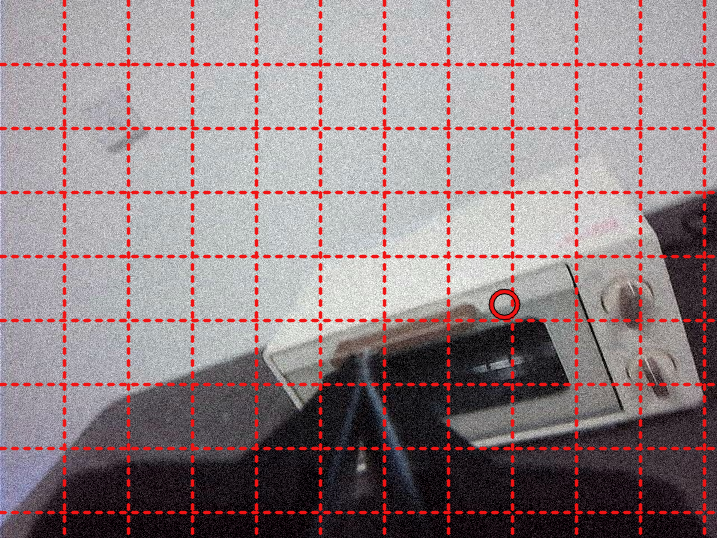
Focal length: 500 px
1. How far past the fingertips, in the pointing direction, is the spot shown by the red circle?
26.6 centimeters
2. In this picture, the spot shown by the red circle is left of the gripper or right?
Right
